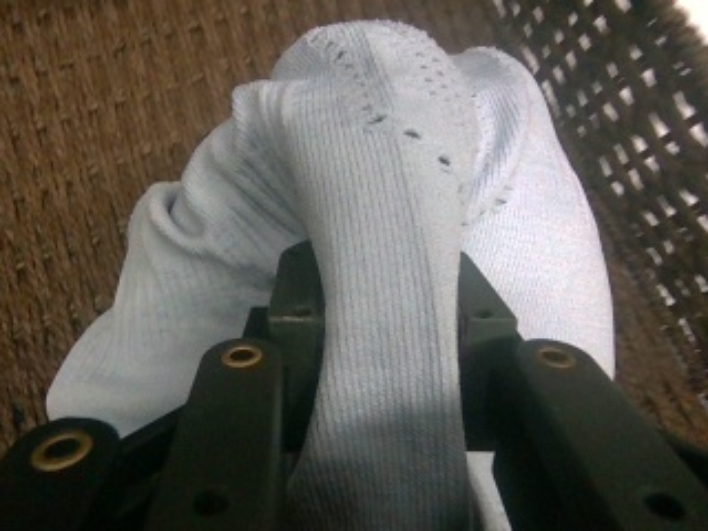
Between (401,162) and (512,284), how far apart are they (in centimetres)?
4.3

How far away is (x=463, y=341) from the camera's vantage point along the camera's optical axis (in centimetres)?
8.0

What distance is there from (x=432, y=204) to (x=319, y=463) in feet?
0.152

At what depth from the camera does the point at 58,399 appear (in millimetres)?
113

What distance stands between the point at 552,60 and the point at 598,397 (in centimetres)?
16.7

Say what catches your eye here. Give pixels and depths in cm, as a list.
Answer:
- bunched white sock [388, 200]: 8.3 cm

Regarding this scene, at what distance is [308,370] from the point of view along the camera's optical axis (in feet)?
0.257

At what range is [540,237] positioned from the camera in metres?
0.118

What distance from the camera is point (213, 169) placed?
11.4 centimetres

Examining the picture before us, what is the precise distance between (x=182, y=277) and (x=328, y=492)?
66mm

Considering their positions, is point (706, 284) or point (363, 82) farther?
point (706, 284)

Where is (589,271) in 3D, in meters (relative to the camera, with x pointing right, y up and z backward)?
(0.060, -0.001, -0.126)

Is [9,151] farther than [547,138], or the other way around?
[9,151]

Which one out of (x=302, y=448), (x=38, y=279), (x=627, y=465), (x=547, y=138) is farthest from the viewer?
(x=38, y=279)

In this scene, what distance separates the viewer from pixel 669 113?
0.156m

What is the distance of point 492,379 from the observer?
0.078 m

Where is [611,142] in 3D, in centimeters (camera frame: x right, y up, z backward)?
(9.4, 4.5, -18.0)

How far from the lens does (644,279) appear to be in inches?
7.39
